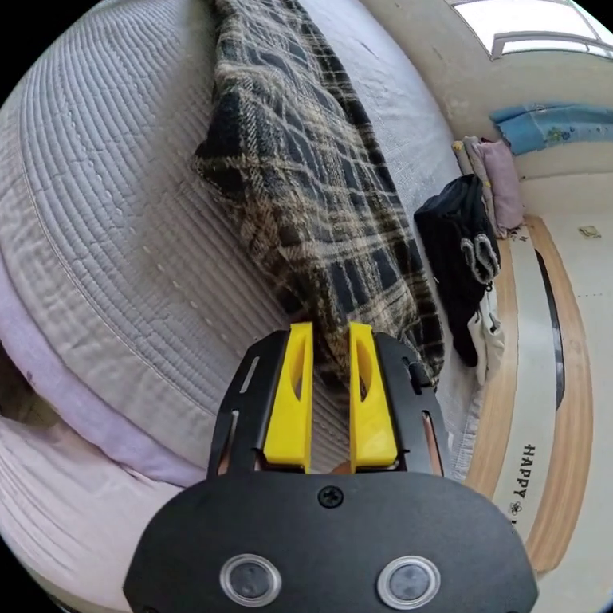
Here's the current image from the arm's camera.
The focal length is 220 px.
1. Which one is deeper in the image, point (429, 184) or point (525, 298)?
Point (525, 298) is more distant.
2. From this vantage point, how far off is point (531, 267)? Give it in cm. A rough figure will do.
Point (531, 267) sits about 79 centimeters away.
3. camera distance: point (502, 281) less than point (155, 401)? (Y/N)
N.
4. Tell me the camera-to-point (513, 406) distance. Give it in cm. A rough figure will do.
About 47 centimeters.
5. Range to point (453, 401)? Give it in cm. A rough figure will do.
Roughly 50 centimeters.
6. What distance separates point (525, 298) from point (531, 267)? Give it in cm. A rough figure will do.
They're about 27 centimeters apart.
